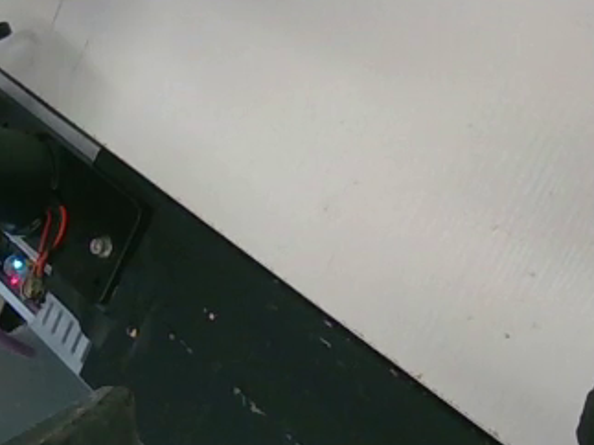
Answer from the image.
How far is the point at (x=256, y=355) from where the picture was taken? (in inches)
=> About 16.7 in.
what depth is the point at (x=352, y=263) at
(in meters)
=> About 0.395 m.
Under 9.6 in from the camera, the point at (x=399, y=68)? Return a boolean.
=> False
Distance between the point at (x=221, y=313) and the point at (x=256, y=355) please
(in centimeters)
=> About 3.4 cm.
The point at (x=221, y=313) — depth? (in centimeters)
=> About 44.1 cm.
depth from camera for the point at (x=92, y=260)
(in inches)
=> About 19.8 in.
